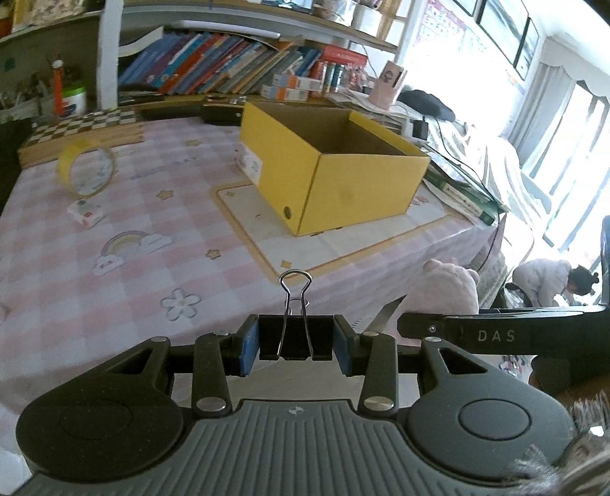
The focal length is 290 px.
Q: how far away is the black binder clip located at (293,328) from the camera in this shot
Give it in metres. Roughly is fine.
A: 0.13 metres
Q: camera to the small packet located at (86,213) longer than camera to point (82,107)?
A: nope
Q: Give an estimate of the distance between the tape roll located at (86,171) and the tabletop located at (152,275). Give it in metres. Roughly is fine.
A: 0.29 metres
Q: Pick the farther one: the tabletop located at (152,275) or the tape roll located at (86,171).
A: the tape roll
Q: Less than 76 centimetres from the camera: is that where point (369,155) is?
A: yep
